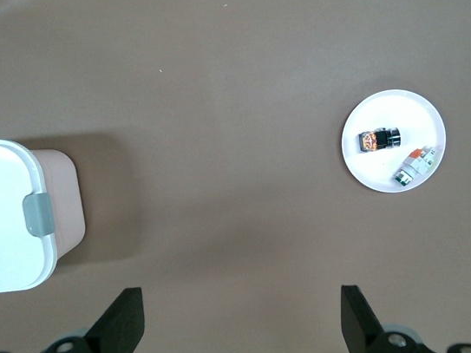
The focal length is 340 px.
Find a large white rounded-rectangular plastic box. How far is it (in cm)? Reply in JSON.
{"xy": [33, 207], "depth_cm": 49.7}
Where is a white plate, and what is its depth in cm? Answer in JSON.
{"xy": [405, 110], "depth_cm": 60.8}
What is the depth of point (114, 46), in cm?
62.1
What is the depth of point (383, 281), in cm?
65.2
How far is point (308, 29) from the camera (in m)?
0.602
